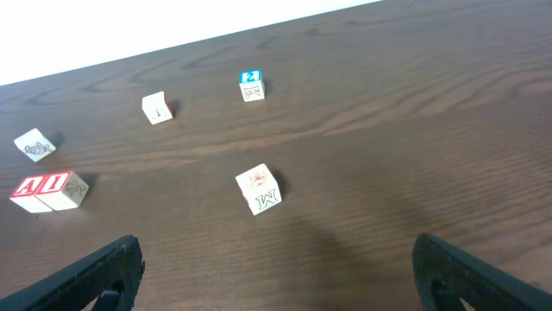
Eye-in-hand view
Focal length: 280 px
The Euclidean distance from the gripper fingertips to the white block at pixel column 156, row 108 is 33.7 cm.
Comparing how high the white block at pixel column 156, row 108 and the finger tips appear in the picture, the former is higher.
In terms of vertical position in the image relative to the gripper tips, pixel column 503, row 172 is further up.
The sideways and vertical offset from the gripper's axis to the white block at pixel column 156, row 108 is 16.0 cm left and 2.9 cm down.
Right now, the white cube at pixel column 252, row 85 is 30.6 cm from the gripper tips.
